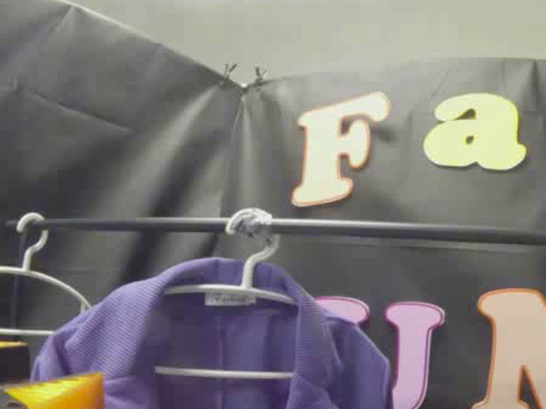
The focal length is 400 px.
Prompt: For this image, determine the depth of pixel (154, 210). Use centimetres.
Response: Maybe 98.0 cm.

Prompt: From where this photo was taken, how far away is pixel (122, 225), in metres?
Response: It's about 0.482 m away.

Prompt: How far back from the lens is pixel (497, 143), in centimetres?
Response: The depth is 77.7 cm.

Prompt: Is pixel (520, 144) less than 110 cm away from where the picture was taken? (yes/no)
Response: Yes.

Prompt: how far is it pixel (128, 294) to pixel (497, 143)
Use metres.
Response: Somewhere around 0.815 m.

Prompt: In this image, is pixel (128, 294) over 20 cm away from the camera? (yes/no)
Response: Yes.

